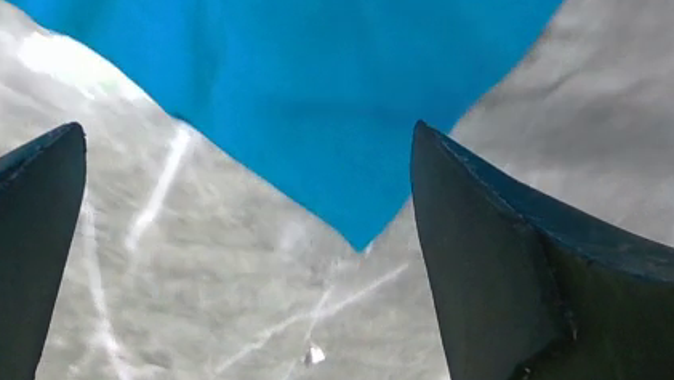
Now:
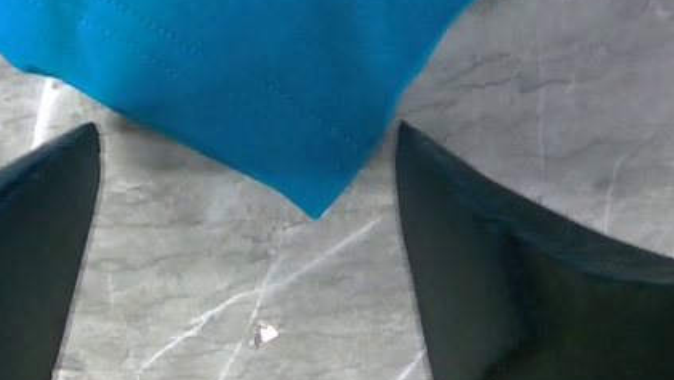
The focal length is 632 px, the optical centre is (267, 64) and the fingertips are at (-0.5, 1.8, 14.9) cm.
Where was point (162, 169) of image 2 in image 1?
[252, 201]
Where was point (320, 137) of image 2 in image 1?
[367, 185]
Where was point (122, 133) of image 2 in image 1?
[228, 171]
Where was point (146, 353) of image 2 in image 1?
[220, 359]
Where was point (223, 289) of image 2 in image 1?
[286, 309]
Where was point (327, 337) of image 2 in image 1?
[364, 366]
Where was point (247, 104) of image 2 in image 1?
[316, 157]
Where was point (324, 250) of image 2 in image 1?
[365, 286]
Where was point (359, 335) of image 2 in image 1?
[390, 369]
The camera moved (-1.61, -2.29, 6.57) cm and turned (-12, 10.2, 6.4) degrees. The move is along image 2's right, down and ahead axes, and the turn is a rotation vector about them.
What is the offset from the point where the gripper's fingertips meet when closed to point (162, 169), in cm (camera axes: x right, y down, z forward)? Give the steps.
Same point in image 1: (252, 201)
Lens distortion: small
Corrected for the turn = (252, 201) rotated by (12, -10.2, -6.4) degrees = (147, 75)
Shift in y = 75 − 169 = -94 px
Pixels from centre = 75 − 64 = 11 px
Depth = (focal length × move down − pixels from centre × move ahead) ÷ shift = (632 × (-2.29) − 11 × 6.57) ÷ (-94) = (-1447.28 − 72.27) ÷ (-94) = -1519.55 ÷ (-94) = 16.2 cm
Right of the camera = (x − centre x) × depth ÷ focal length = (162 − 267) × 16.2 ÷ 632 = -2.7 cm
Down from the camera = (y − centre y) × depth ÷ focal length = (169 − 64) × 16.2 ÷ 632 = 2.7 cm
From the fingertips = (right, down, depth) − fingertips = (-2.7, 2.7, 16.2) − (-0.5, 1.8, 14.9) = (-2.2, 0.9, 1.3) cm
Between the fingers? maybe
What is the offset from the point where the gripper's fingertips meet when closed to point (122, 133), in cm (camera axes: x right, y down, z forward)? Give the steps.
Same point in image 1: (228, 171)
Lens distortion: small
Corrected for the turn = (228, 171) rotated by (12, -10.2, -6.4) degrees = (119, 49)
Shift in y = 49 − 133 = -84 px
Pixels from centre = 49 − 64 = -15 px
Depth = (focal length × move down − pixels from centre × move ahead) ÷ shift = (632 × (-2.29) − (-15) × 6.57) ÷ (-84) = (-1447.28 − (-98.55)) ÷ (-84) = -1348.73 ÷ (-84) = 16.1 cm
Right of the camera = (x − centre x) × depth ÷ focal length = (122 − 267) × 16.1 ÷ 632 = -3.7 cm
Down from the camera = (y − centre y) × depth ÷ focal length = (133 − 64) × 16.1 ÷ 632 = 1.8 cm
From the fingertips = (right, down, depth) − fingertips = (-3.7, 1.8, 16.1) − (-0.5, 1.8, 14.9) = (-3.2, 0.0, 1.2) cm
Between the fingers? maybe
